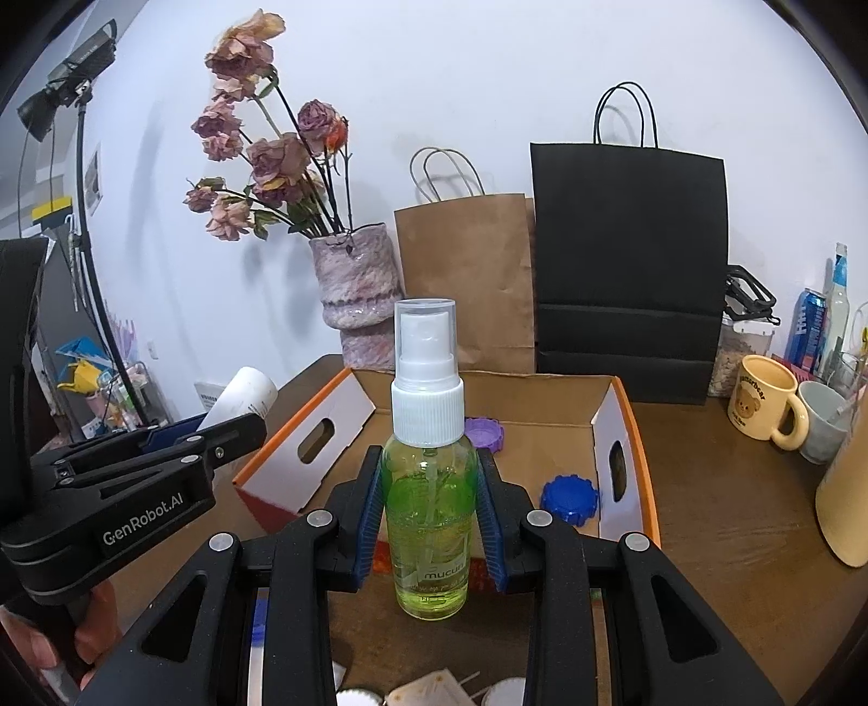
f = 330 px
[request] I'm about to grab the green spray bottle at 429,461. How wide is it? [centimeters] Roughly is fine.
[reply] 3
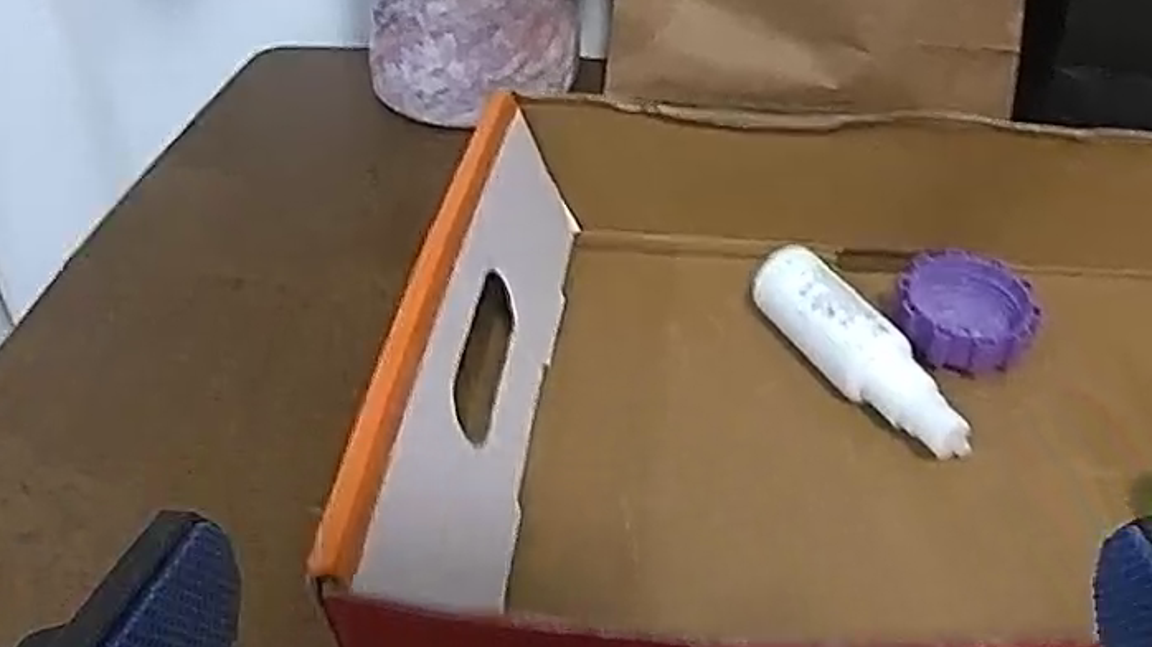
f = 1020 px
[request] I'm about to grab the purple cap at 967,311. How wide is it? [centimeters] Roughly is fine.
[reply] 5
